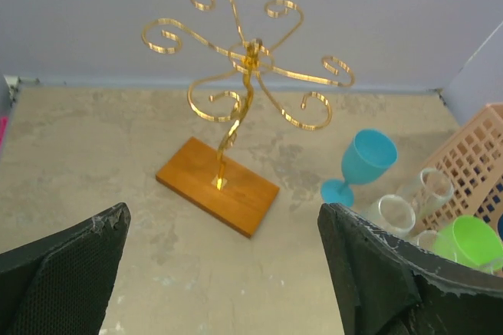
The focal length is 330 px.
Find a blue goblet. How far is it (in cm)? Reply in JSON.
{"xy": [366, 166], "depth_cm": 55.0}
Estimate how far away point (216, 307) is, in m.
0.520
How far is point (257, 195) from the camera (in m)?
0.633
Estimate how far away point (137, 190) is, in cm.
61.1
